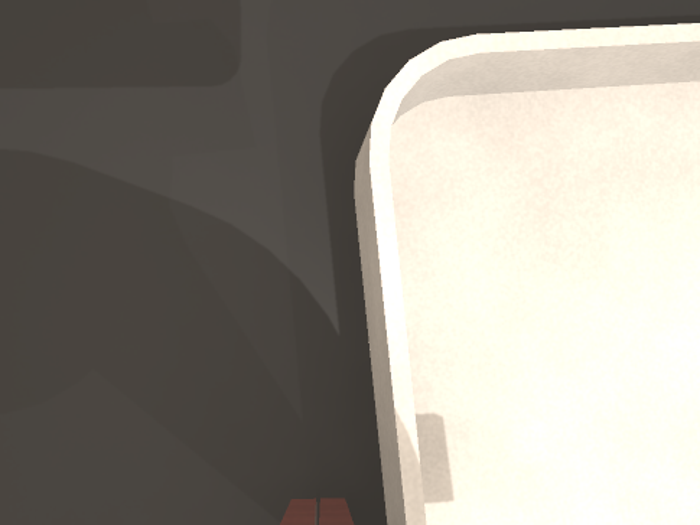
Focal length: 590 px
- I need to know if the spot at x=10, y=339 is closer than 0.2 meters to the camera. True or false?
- True
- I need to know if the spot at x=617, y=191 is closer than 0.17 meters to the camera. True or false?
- True
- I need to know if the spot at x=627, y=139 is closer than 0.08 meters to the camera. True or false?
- False
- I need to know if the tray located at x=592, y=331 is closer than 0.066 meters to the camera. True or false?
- False
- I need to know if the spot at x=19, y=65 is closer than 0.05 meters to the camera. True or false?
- False
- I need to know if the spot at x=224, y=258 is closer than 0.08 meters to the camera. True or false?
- False
